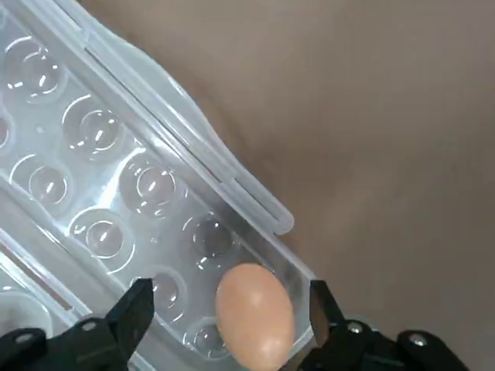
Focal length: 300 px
Starting from the current fingertip position, how should the arm move in the gripper frame to reach the egg? Use a full sentence.
The move that takes the tool tip to the egg, in its own frame, is 1.2 centimetres to the right, 1.4 centimetres down and 0.0 centimetres back.
